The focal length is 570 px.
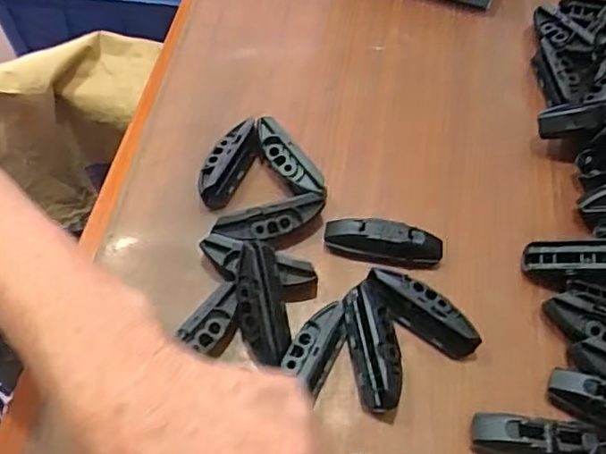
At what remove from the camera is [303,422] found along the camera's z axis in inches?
8.59

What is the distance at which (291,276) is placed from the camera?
1.107 ft

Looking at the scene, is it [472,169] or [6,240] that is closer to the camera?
[6,240]

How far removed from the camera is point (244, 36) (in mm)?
464

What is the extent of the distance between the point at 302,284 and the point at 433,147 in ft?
0.498

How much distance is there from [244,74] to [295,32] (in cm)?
6.2

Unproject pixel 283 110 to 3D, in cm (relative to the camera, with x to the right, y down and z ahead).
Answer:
(-1.4, -8.6, 42.3)

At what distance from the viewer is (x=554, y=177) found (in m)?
0.404

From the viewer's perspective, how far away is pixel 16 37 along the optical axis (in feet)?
3.410

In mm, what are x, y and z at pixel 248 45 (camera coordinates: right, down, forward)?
(-43, -146, 459)

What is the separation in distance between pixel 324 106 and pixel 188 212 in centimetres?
13.0

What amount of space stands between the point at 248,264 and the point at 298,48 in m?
0.217

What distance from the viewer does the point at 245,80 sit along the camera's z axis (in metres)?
0.437

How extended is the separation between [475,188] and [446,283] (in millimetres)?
79

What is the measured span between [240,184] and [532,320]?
0.204 metres

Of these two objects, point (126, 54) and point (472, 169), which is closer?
point (472, 169)

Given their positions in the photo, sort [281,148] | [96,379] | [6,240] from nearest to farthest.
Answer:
[96,379]
[6,240]
[281,148]

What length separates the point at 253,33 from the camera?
1.527 ft

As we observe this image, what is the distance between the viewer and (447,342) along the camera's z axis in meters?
0.330

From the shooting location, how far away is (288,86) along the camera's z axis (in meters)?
0.434

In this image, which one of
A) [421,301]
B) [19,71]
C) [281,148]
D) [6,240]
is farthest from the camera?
[19,71]

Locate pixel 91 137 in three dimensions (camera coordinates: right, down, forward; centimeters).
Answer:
(-31.6, -13.4, 85.7)

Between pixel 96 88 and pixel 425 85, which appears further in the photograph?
pixel 96 88
